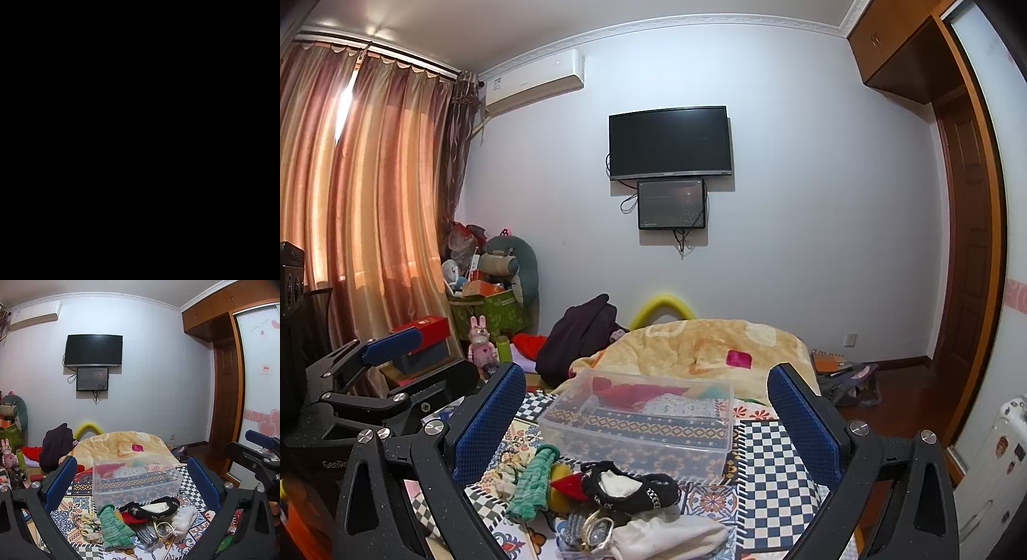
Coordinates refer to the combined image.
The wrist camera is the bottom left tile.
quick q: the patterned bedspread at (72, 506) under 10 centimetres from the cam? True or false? False
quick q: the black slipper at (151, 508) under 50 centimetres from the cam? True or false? True
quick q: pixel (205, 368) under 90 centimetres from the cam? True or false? False
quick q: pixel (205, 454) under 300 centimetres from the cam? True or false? True
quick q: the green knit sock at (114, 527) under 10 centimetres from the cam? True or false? False
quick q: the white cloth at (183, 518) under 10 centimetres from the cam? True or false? False
